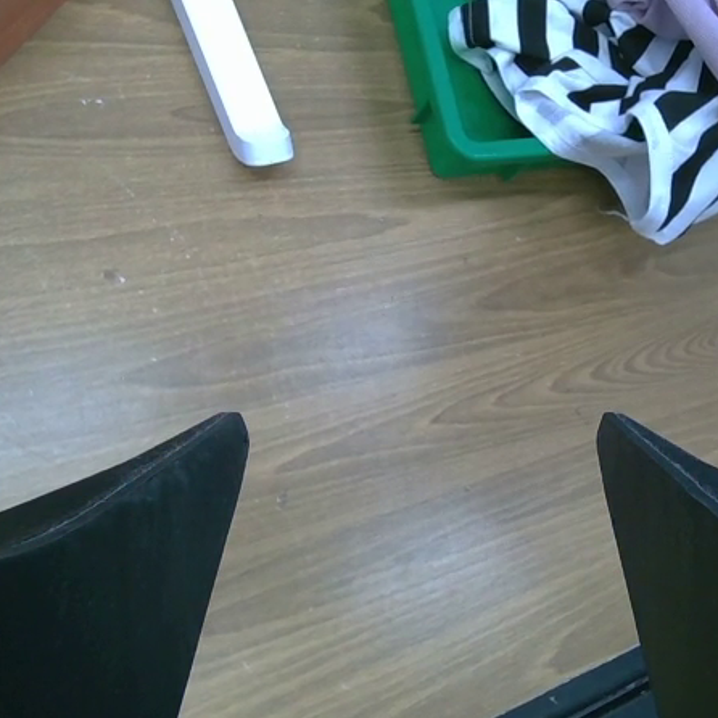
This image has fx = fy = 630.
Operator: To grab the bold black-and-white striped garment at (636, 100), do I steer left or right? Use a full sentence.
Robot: To center on the bold black-and-white striped garment at (636, 100), the arm must translate right.
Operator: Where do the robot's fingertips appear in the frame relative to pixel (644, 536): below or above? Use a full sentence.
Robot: The robot's fingertips appear above pixel (644, 536) in the frame.
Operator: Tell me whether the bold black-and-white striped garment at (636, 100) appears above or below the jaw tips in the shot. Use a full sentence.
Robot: The bold black-and-white striped garment at (636, 100) appears above the jaw tips in the shot.
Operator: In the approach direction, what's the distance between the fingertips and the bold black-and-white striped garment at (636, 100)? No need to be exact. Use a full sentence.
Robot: To be level with the bold black-and-white striped garment at (636, 100), the gripper must still advance 29 centimeters.
